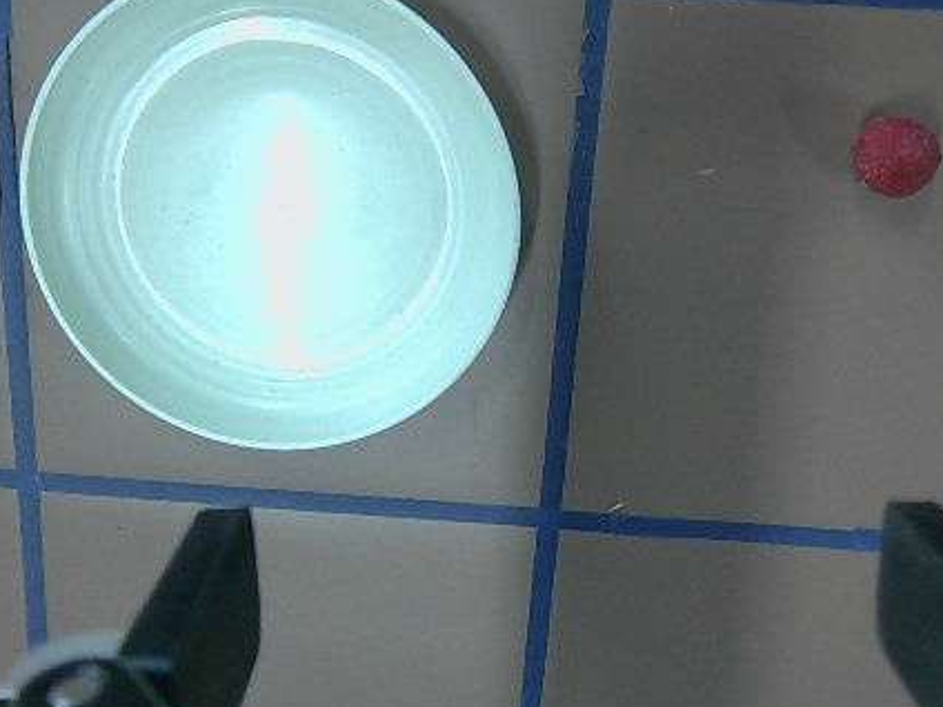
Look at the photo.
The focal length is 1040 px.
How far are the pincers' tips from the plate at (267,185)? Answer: 28.9 centimetres
